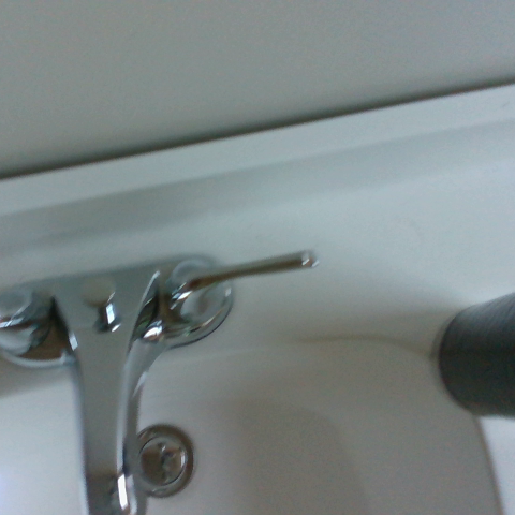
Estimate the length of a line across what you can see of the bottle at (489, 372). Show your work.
Actual size ≈ 5.8 cm
Edge pixels: (489, 302), (489, 415)
Size in pixels = 415 - 302 = 113 px
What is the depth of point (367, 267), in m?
0.39
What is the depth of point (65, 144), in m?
0.34
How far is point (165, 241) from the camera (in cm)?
39.4
